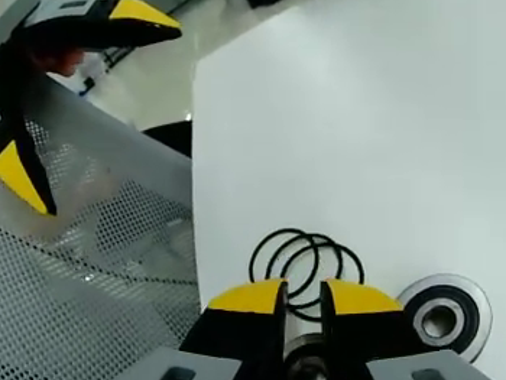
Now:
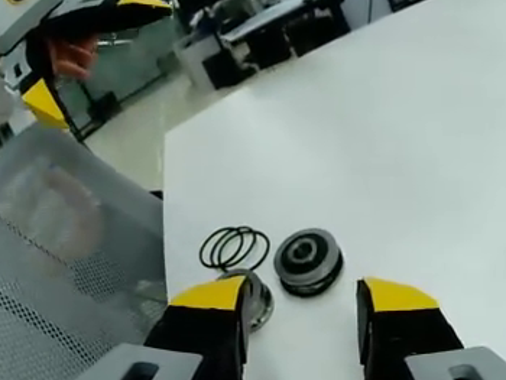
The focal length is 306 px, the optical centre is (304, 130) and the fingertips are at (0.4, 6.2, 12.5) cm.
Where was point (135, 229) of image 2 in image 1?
[154, 193]
